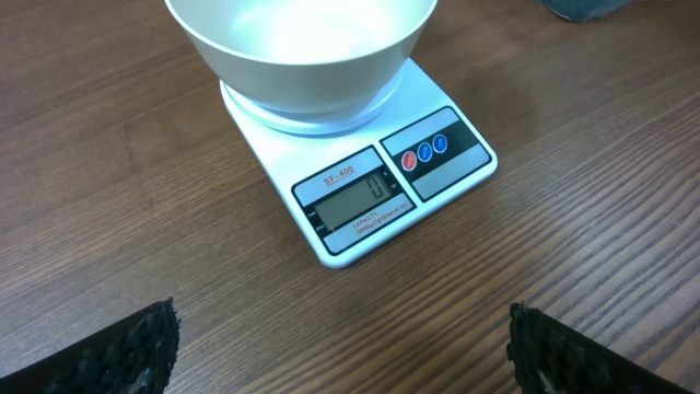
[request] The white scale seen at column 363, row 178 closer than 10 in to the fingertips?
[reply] Yes.
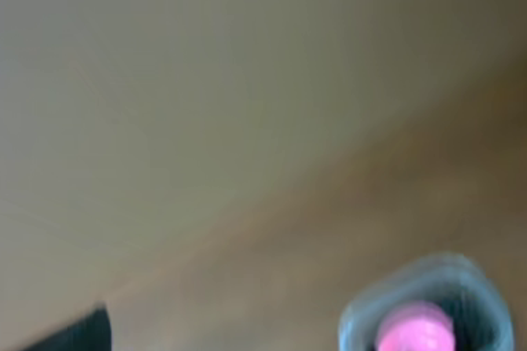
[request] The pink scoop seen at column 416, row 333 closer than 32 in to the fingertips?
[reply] Yes.
